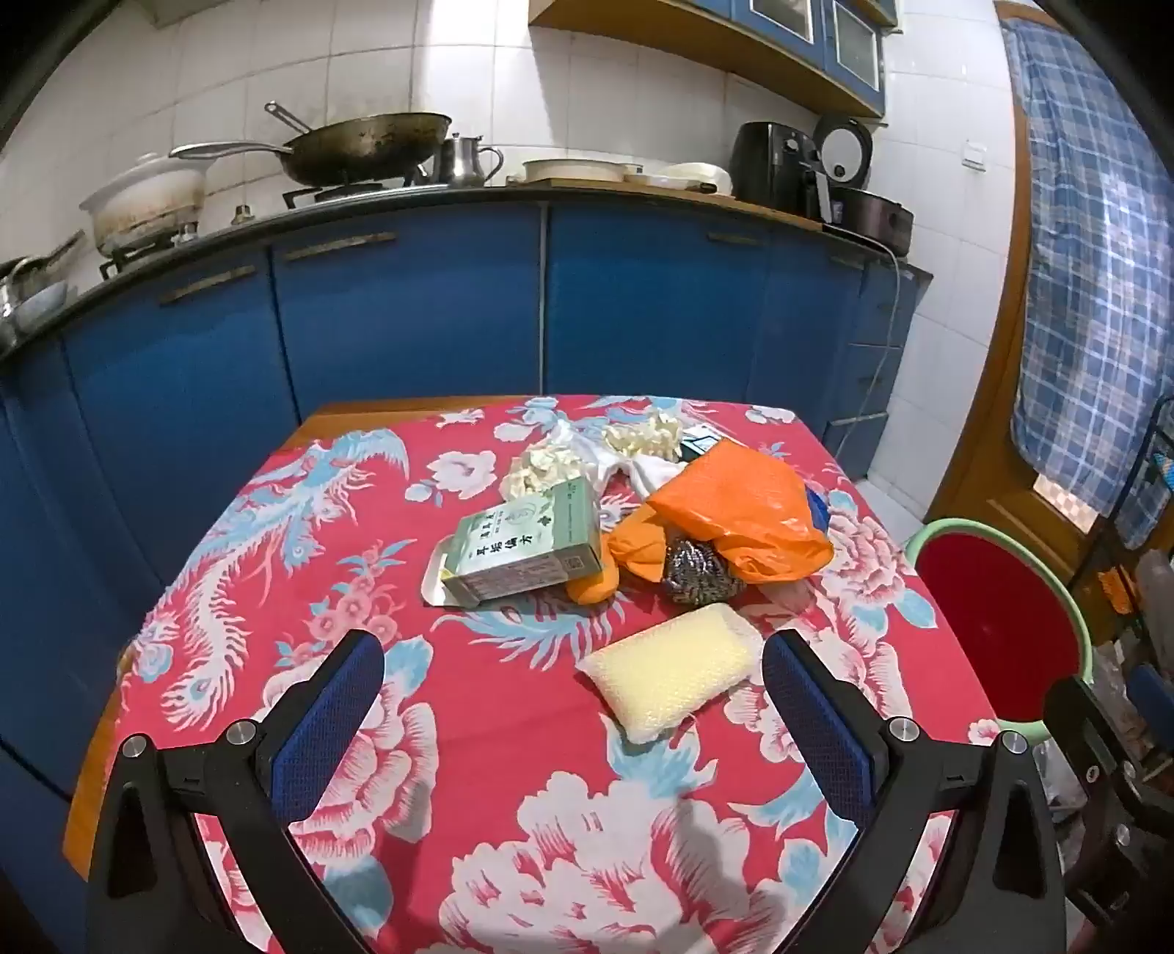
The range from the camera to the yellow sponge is 0.200m.
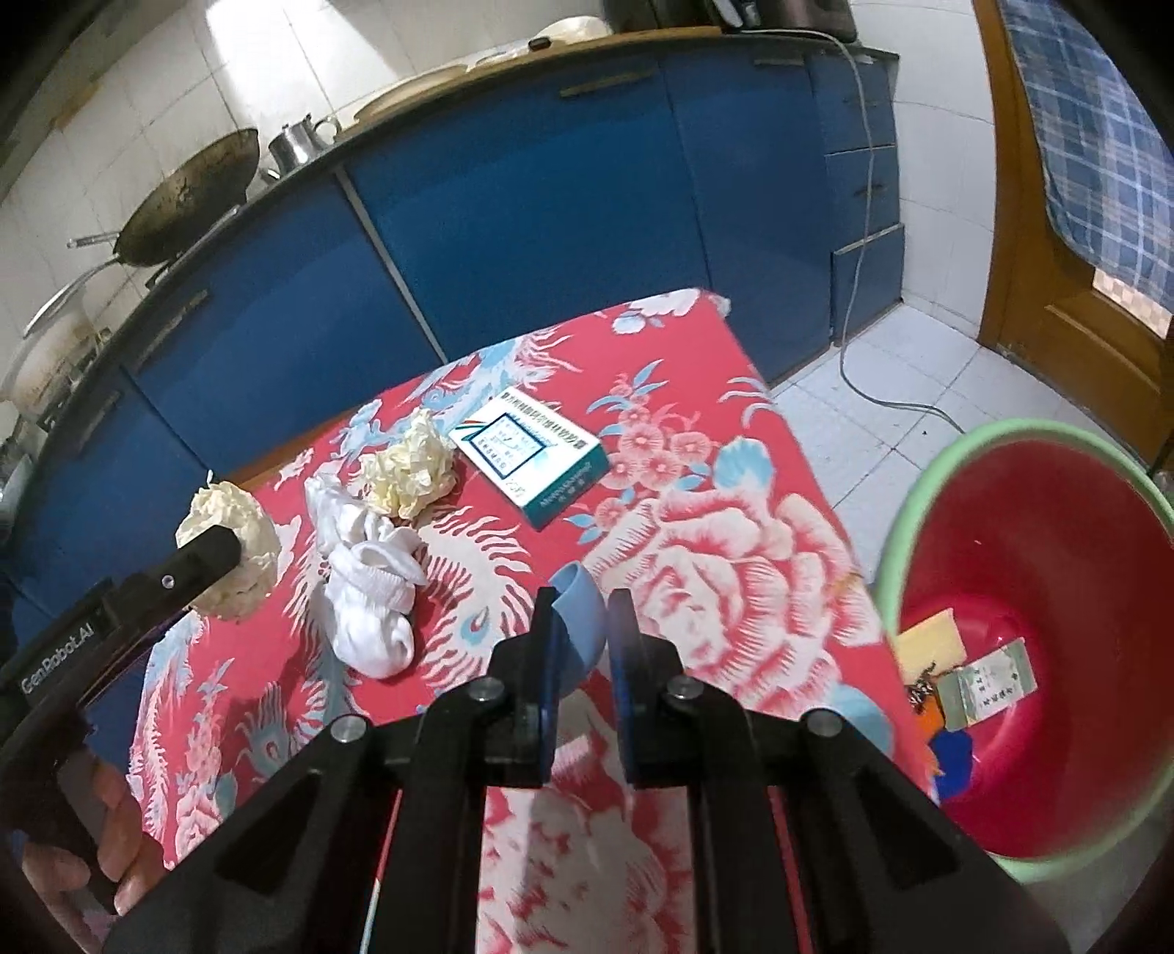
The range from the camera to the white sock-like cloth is 0.175m.
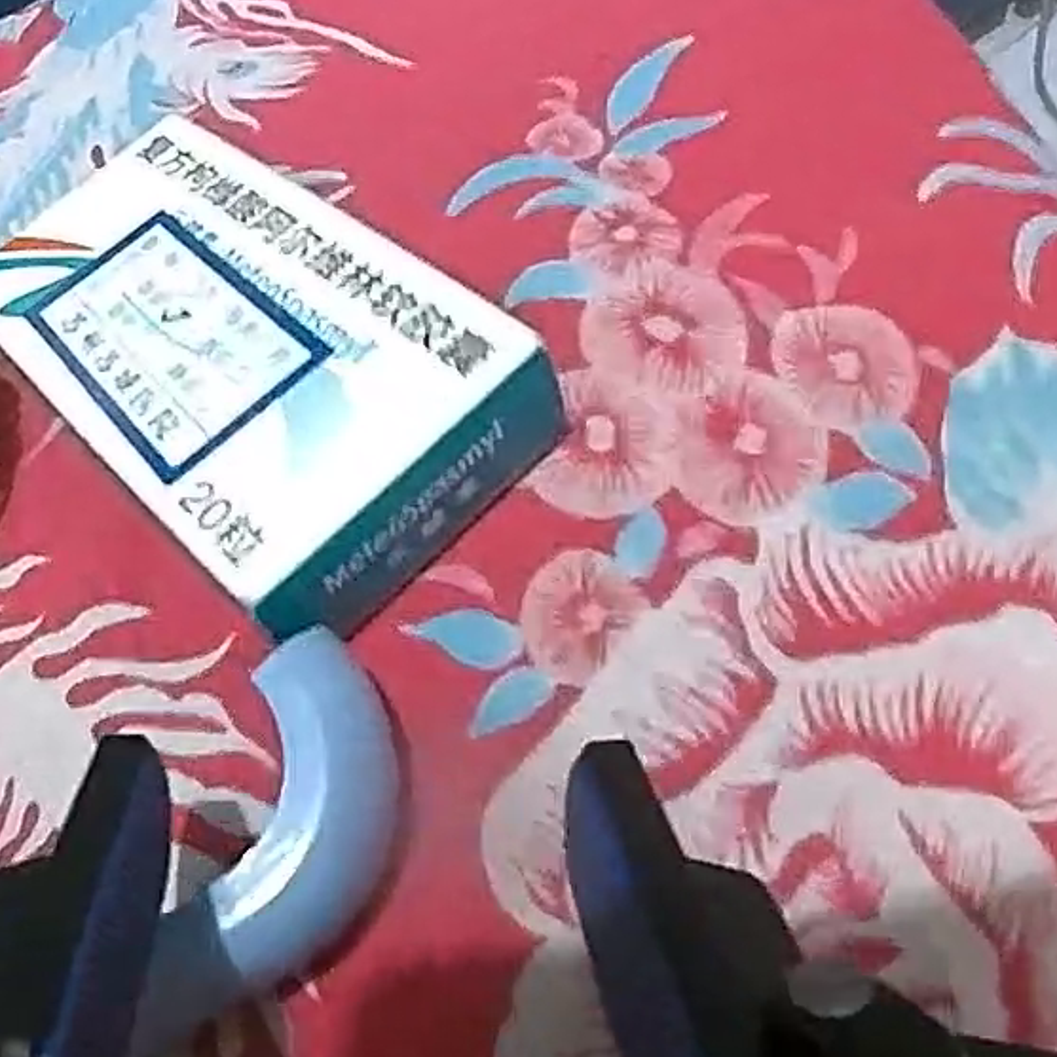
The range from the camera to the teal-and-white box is 0.150m.
